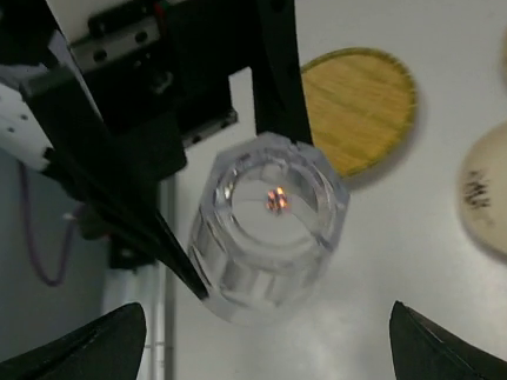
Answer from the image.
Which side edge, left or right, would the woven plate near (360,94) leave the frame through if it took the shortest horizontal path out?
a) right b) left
a
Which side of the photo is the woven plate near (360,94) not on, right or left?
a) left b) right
a
